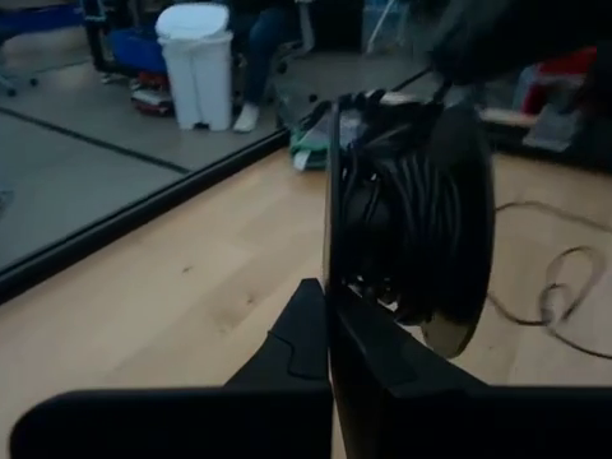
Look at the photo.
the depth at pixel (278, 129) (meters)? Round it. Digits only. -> 0.58
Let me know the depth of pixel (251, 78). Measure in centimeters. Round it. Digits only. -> 280
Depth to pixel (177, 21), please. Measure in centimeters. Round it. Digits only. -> 244
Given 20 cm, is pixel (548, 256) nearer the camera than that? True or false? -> false
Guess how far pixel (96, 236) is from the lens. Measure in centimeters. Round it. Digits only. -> 37
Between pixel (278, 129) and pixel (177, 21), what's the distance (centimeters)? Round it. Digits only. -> 228
